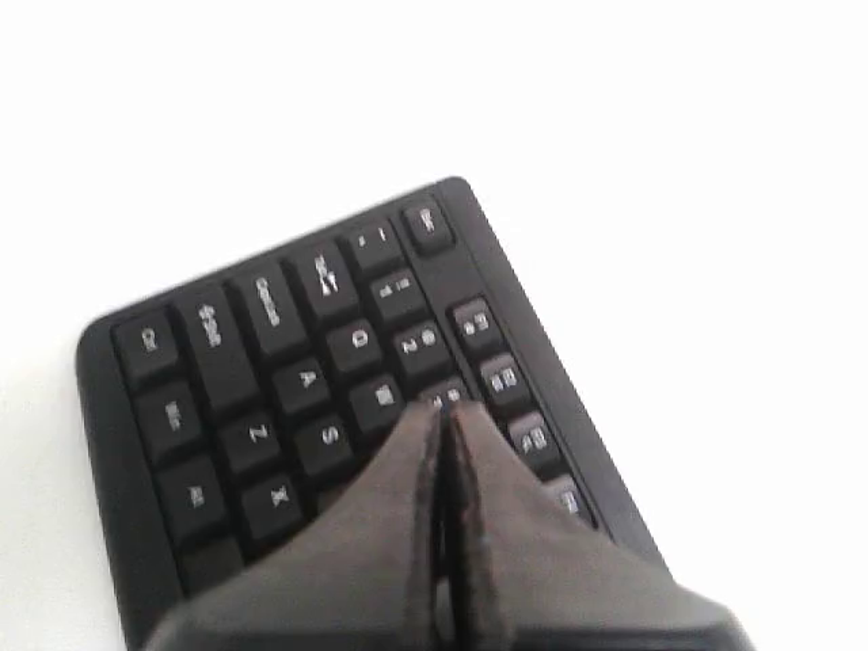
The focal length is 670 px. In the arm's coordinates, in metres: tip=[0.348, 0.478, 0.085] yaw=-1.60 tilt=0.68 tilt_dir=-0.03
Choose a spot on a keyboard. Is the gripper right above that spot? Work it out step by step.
Keyboard: pixel (242, 392)
Spot straight below the gripper: (429, 502)
Gap right in the picture ≈ -0.057 m
Gap up in the picture ≈ 0.029 m
Picture right, in the arm's axes = (cos(yaw), sin(yaw)) = (cos(-1.60), sin(-1.60)) = (-0.029, -1.000)
Picture up, in the arm's axes = (-sin(yaw), cos(yaw)) = (1.000, -0.029)
Move = gap right × picture right + gap up × picture up = -0.057 × (-0.029, -1.000) + 0.029 × (1.000, -0.029) = (0.031, 0.056) m
New position = tip + move = (0.348, 0.478) + (0.031, 0.056) = (0.379, 0.534) m
Distance to move = √(0.031² + 0.056²) = 0.064 m
Lined up (within 0.02 m)? 0.064 ≥ 0.02, so no
